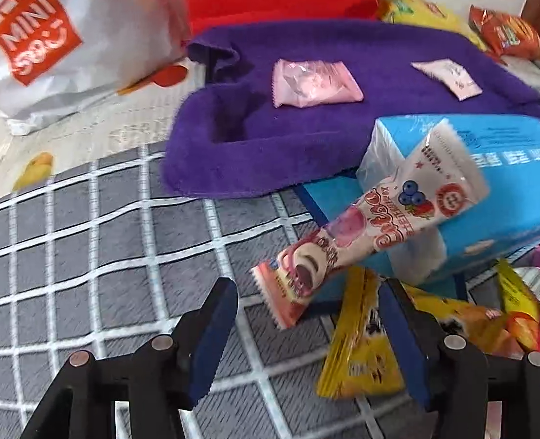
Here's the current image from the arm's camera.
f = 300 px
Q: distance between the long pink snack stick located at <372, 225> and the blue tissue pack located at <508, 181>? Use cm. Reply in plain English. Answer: Around 8.3 cm.
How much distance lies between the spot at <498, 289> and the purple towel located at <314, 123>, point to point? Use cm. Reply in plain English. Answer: Approximately 17.8 cm.
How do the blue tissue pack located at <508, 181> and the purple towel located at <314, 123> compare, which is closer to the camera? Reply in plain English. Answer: Pretty sure it's the blue tissue pack.
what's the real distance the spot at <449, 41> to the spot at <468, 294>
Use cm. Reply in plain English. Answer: I get 32.7 cm.
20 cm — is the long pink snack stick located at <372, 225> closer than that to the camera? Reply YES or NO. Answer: YES
